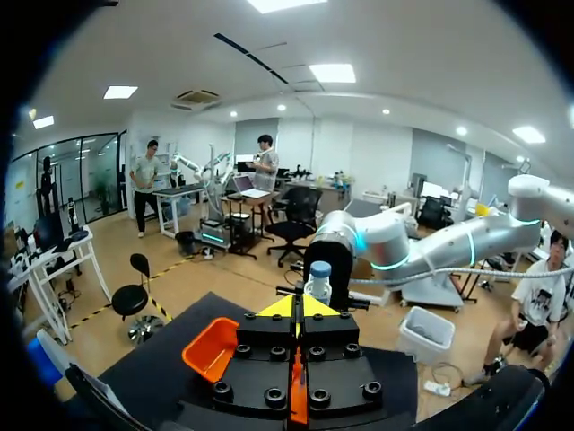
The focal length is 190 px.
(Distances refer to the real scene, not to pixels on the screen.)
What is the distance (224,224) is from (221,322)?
227.5 centimetres

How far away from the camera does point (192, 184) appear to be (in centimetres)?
311.8

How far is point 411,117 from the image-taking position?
3.079 m

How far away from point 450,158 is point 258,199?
491.3cm

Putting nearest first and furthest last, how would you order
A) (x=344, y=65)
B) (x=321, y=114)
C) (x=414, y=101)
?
(x=344, y=65) < (x=414, y=101) < (x=321, y=114)

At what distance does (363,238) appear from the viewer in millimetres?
380

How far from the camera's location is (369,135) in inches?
165.77

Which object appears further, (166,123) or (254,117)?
(254,117)

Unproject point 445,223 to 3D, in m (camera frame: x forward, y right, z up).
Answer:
(2.961, 2.989, 0.027)

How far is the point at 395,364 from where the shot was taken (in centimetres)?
34.5

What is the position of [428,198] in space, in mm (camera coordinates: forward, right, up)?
(3094, 2617, 506)

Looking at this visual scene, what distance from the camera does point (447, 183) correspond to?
3.751 m

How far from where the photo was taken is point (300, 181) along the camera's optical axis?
410.6cm

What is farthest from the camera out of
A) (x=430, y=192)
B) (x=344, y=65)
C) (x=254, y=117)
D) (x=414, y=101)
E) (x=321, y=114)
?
(x=254, y=117)

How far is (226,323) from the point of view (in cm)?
38.1

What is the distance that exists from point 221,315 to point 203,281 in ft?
5.010

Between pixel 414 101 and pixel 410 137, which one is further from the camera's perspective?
pixel 410 137

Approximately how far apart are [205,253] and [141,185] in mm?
1540

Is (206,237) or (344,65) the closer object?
(344,65)

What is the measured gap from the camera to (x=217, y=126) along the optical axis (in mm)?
5000

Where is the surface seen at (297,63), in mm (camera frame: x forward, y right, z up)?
(1898, 18, 2185)

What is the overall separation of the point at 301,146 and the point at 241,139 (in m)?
2.092

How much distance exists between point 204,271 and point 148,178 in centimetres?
171.2
